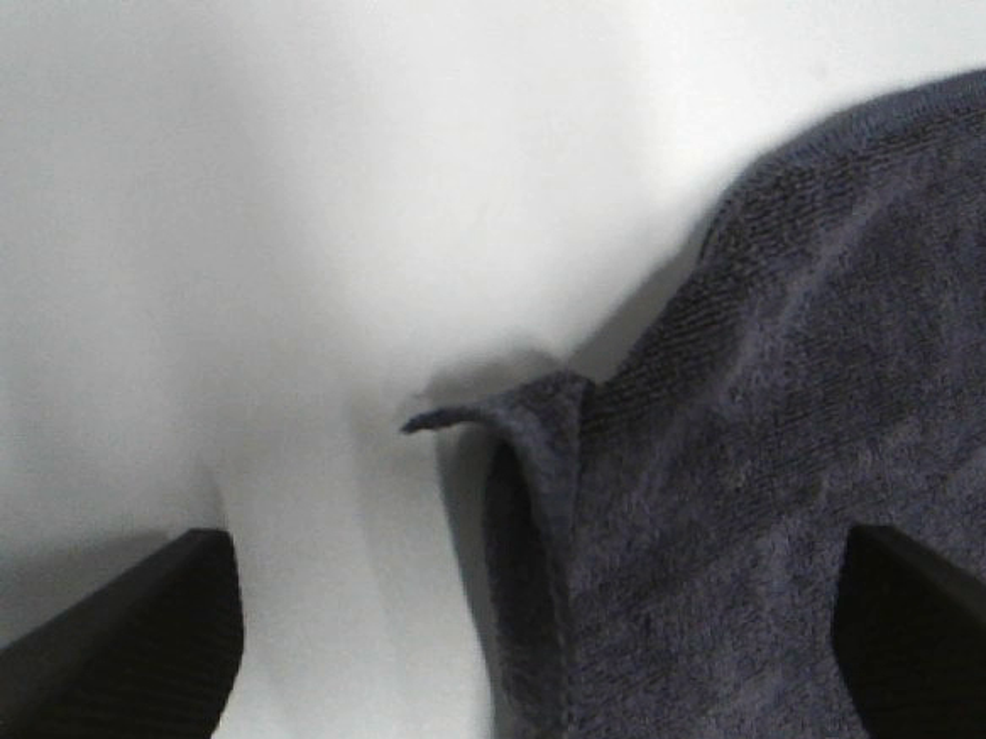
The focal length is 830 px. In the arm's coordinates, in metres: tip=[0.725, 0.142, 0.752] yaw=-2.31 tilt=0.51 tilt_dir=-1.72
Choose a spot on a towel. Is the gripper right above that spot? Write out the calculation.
Towel: at (543, 440)
Where the gripper would land: (476, 542)
Gap right in the picture ≈ 0.005 m
Gap up in the picture ≈ 0.020 m
Picture right, in the arm's axes = (cos(yaw), sin(yaw)) = (cos(-2.31), sin(-2.31)) = (-0.674, -0.739)
Picture up, in the arm's axes = (-sin(yaw), cos(yaw)) = (0.739, -0.674)
Move = gap right * picture right + gap up * picture up = 0.005 * (-0.674, -0.739) + 0.020 * (0.739, -0.674) = (0.011, -0.017) m
Goal = tip + move = (0.725, 0.142) + (0.011, -0.017) = (0.736, 0.125) m
Distance to move = sqrt(0.011^2 + (-0.017)^2) = 0.02025 m
Lined up (within 0.02 m)? 0.02025 >= 0.02, so no
